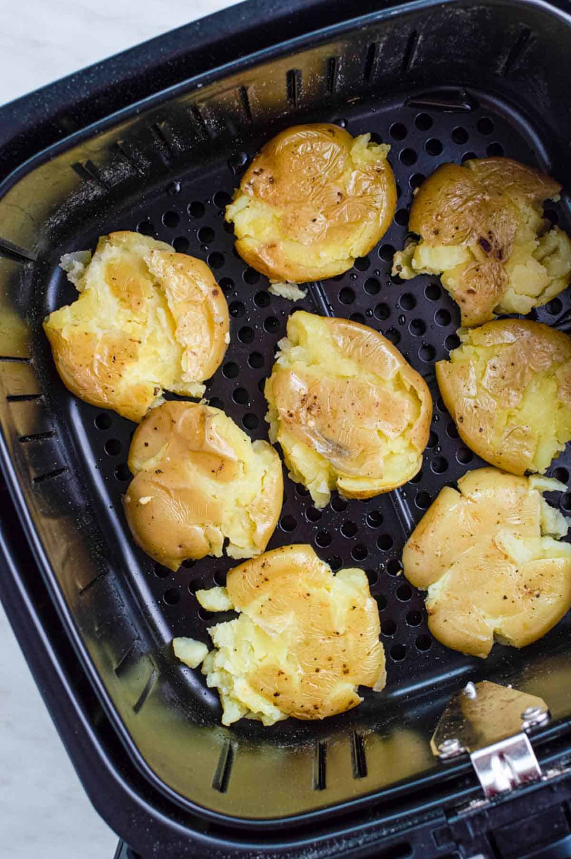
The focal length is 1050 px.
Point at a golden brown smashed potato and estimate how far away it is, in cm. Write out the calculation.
Position in the image: (290, 638)
Endpoints: (189, 664), (378, 616)
Apparent span = √((378 − 189)² + (664 − 616)²) = 195 px
Real span ≈ 7.2 cm
Depth = focal length × real span / apparent span = 1050 × 7.2 / 195 = 38.8 cm
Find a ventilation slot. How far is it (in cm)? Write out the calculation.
Position in the image: (445, 101)
Endpoints: (405, 101), (478, 101)
Apparent span = 478 − 405 = 73 px
Real span ≈ 2.7 cm
Depth = focal length × real span / apparent span = 1050 × 2.7 / 73 = 38.8 cm
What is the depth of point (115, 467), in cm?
40.0
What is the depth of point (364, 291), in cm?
39.8
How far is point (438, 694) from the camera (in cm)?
39.6
